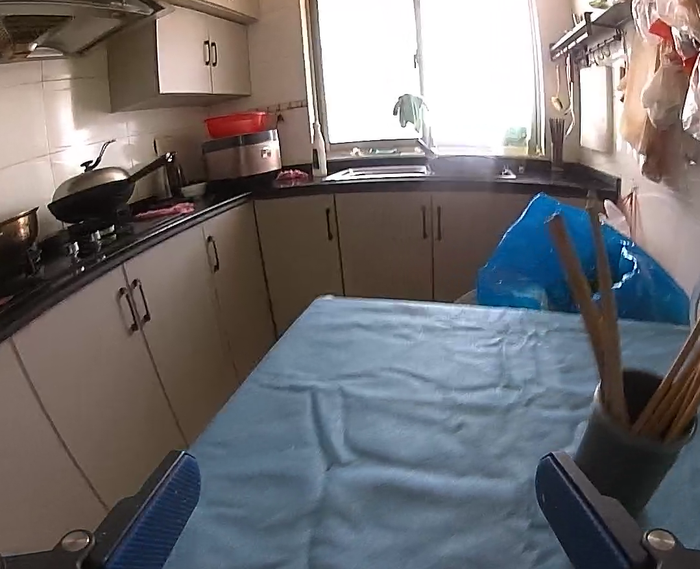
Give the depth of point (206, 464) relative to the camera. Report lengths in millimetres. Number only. 319
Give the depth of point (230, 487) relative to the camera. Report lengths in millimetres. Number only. 293
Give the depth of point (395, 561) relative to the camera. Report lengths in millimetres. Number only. 222
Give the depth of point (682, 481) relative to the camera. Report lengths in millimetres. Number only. 228
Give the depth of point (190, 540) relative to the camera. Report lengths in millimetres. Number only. 241
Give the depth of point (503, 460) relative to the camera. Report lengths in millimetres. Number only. 300
